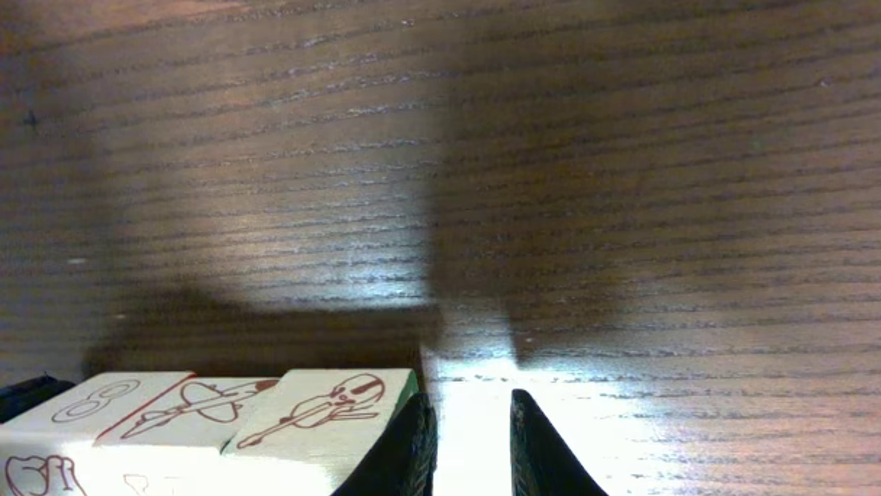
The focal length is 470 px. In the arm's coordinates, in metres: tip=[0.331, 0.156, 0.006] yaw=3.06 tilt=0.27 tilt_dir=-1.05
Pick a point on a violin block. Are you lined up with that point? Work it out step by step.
Violin block: pixel (55, 485)
Spot straight below the gripper: (471, 389)
Gap right in the picture ≈ -0.087 m
Gap up in the picture ≈ -0.016 m
Picture right, in the arm's axes = (cos(yaw), sin(yaw)) = (cos(3.06), sin(3.06)) = (-0.997, 0.082)
Picture up, in the arm's axes = (-sin(yaw), cos(yaw)) = (-0.082, -0.997)
Move = gap right × picture right + gap up × picture up = -0.087 × (-0.997, 0.082) + (-0.016) × (-0.082, -0.997) = (0.088, 0.009) m
New position = tip + move = (0.331, 0.156) + (0.088, 0.009) = (0.419, 0.165) m
Length of the move = √(0.088² + 0.009²) = 0.088 m
Lined up (within 0.02 m)? 0.088 ≥ 0.02, so no
